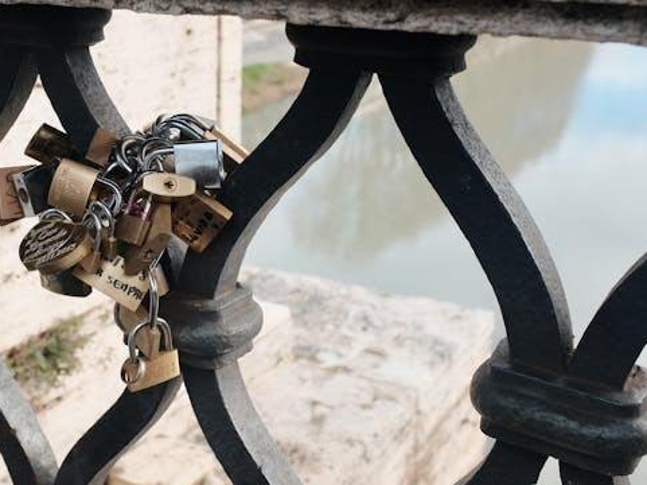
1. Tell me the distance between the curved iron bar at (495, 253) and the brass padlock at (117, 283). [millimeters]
about 238 mm
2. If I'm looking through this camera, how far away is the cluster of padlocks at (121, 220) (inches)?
about 34.9 in
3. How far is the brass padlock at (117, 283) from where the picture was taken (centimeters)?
about 90.3 cm
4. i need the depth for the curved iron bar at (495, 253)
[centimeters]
about 80.8 cm
